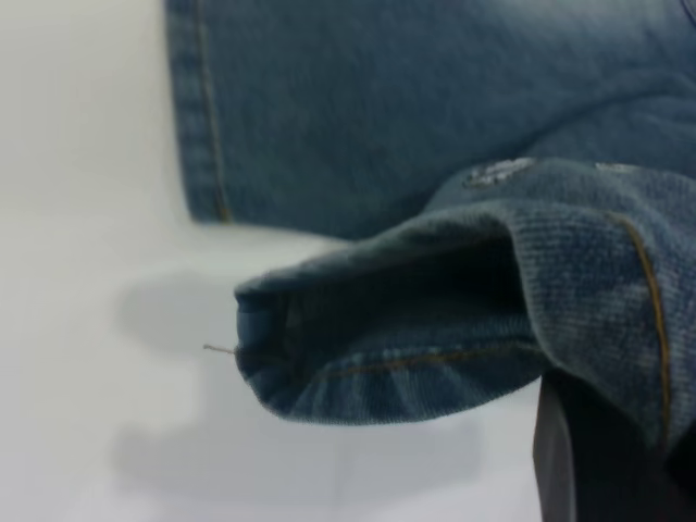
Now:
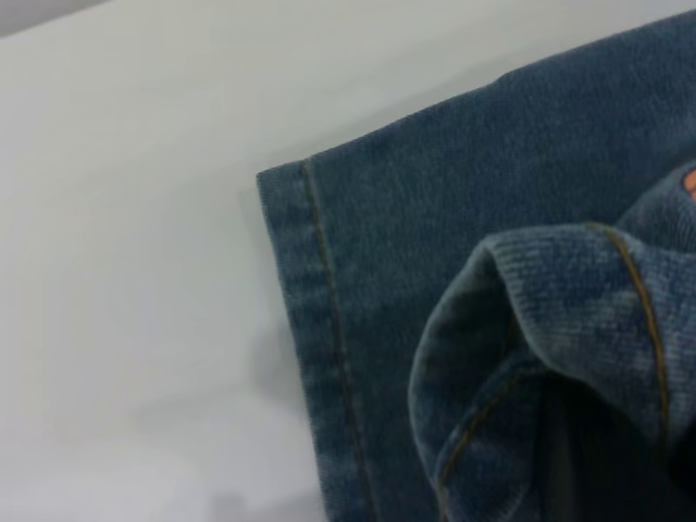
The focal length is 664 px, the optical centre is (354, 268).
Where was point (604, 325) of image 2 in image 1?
moved
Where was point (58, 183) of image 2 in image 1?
out of view
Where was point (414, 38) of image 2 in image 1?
out of view
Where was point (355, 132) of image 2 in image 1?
out of view
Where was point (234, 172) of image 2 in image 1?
out of view
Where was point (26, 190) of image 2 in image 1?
out of view
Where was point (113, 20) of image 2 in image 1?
out of view
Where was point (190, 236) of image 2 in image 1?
out of view
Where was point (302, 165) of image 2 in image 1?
out of view
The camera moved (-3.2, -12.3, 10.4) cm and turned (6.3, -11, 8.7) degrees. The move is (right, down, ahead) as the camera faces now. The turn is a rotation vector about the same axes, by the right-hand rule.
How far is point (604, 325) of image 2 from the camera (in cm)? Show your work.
In image 1: it moved, so can't triangulate
Depth by eye ≈ 10.9 cm
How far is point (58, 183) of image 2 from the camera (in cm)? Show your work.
In image 1: out of view, so can't triangulate
Depth by eye ≈ 23.2 cm
